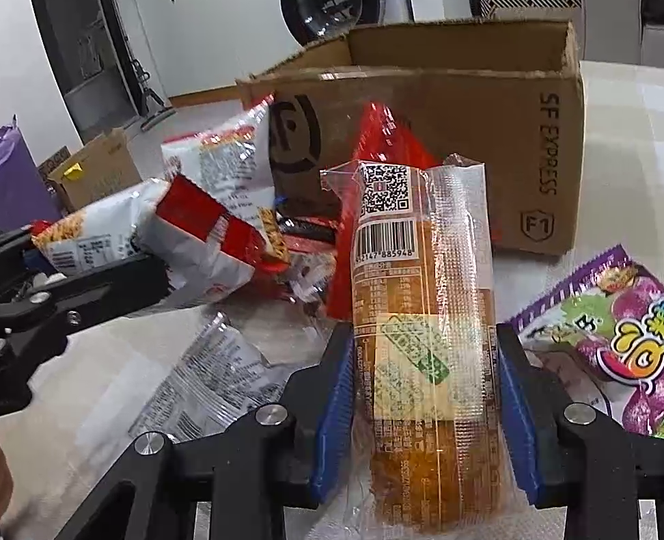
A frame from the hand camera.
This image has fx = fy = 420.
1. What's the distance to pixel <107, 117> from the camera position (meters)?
Around 3.017 meters.
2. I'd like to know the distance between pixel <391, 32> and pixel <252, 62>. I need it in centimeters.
Around 206.5 centimeters.
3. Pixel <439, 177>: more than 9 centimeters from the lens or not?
Yes.
